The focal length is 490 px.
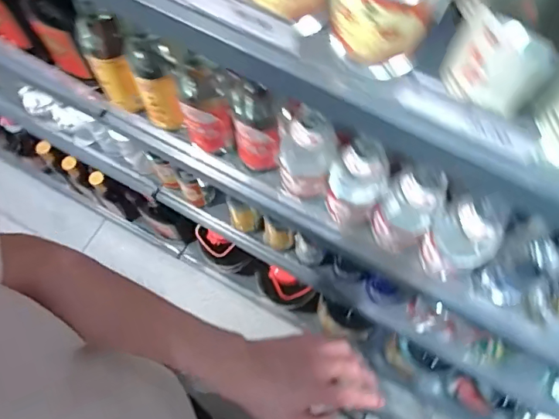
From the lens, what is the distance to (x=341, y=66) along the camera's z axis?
401 mm

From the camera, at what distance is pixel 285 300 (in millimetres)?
1170

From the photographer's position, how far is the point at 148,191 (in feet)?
3.67

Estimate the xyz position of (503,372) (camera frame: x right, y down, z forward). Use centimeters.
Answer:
(41.8, 30.4, 90.9)

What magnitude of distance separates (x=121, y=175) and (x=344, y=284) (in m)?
0.57

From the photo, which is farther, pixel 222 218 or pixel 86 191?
pixel 86 191

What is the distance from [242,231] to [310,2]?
0.72m

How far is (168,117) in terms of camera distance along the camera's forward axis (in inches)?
28.22

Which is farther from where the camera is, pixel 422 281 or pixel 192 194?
pixel 192 194

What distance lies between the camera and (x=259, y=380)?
52.3 cm

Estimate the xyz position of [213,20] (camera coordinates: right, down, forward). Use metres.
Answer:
(-0.055, -0.158, 0.405)

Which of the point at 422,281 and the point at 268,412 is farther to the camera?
the point at 422,281

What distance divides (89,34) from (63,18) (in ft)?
0.17

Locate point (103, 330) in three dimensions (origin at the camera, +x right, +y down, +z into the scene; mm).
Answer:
(-176, 121, 485)

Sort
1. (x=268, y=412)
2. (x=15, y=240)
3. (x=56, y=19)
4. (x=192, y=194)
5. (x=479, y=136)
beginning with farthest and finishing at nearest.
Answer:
(x=192, y=194), (x=56, y=19), (x=268, y=412), (x=15, y=240), (x=479, y=136)

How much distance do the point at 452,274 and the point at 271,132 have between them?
1.015ft

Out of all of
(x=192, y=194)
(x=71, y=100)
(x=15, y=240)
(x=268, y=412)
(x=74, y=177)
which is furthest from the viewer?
(x=74, y=177)

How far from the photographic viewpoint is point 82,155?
1151 millimetres

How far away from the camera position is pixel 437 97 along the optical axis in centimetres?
37.4

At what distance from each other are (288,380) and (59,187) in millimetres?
1240

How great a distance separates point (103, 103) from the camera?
0.77m

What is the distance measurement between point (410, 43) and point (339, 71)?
6.3cm

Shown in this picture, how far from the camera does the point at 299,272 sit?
3.413 feet
